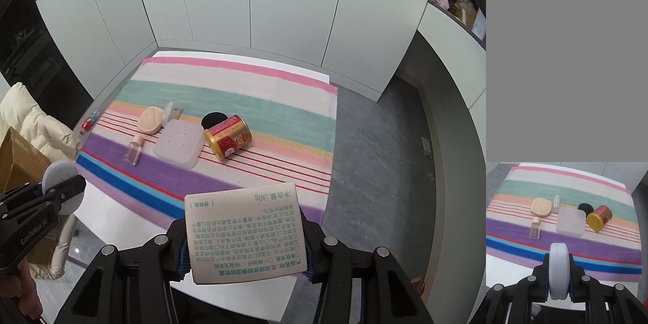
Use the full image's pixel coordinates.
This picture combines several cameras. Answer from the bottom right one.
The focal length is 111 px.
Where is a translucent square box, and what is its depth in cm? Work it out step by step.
Position in the image: (570, 222)
Edges: (557, 219), (585, 224)
Size in the image = sqrt((585 - 557)**2 + (224 - 219)**2) = 28 px
True size ~ 8.0 cm
Depth = focal length * true size / size in the image = 111 * 8.0 / 28 = 31.7 cm
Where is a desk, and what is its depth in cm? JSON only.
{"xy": [489, 269], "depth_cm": 24.9}
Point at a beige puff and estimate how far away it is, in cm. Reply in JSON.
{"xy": [541, 204], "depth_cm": 33.4}
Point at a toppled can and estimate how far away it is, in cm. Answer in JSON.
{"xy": [599, 217], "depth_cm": 28.1}
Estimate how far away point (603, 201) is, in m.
0.387
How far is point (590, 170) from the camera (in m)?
1.042
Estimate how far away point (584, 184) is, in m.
0.420
